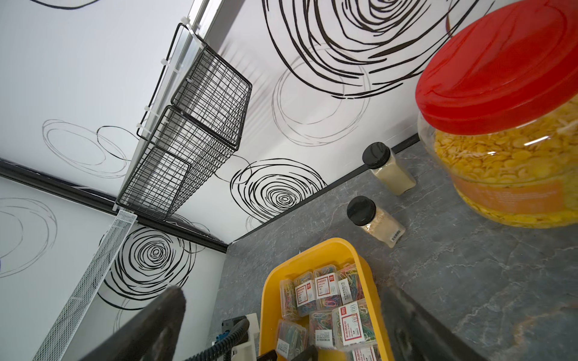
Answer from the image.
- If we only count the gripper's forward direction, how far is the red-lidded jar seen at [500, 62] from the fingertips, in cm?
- About 11.2 cm, forward only.
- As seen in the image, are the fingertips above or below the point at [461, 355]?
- The fingertips appear above the point at [461, 355] in the image.
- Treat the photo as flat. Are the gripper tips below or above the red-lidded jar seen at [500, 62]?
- The gripper tips appear below the red-lidded jar seen at [500, 62] in the photo.
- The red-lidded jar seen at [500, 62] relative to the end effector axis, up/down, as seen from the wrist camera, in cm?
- Shift 9.4 cm up to line up.
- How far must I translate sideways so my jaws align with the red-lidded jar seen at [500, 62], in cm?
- That's 16.3 cm right.
